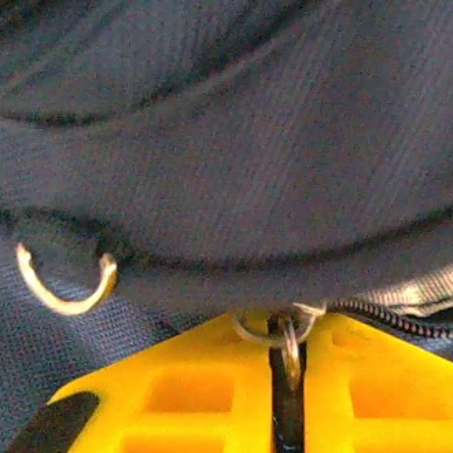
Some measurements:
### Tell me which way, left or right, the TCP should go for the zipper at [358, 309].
Right, that's it.

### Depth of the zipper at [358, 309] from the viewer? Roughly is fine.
3 inches or so.

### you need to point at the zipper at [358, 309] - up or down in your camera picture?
Up in the wrist-cam view.

